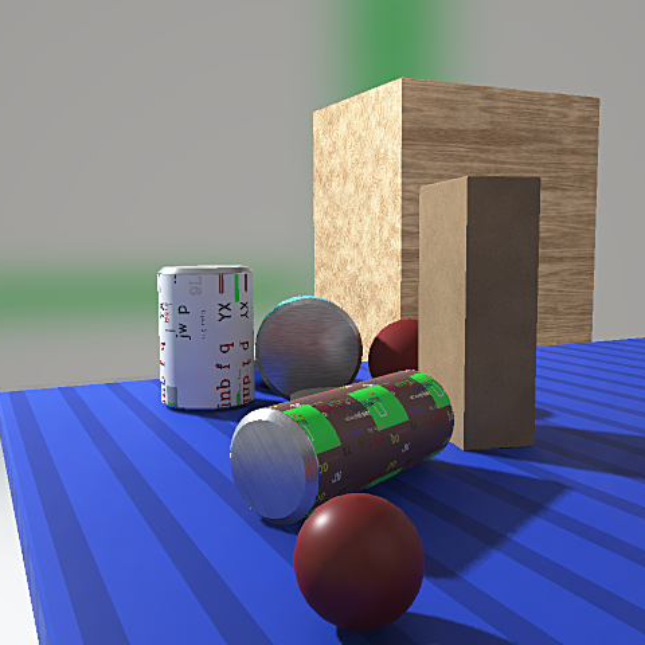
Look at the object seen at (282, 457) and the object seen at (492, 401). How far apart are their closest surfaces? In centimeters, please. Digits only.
2.8
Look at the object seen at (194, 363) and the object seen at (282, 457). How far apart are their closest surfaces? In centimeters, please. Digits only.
14.7
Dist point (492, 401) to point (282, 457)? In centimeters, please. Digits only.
17.7
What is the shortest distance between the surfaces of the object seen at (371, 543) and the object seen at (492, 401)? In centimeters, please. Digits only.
19.5
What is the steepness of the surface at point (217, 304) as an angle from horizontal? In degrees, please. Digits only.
90
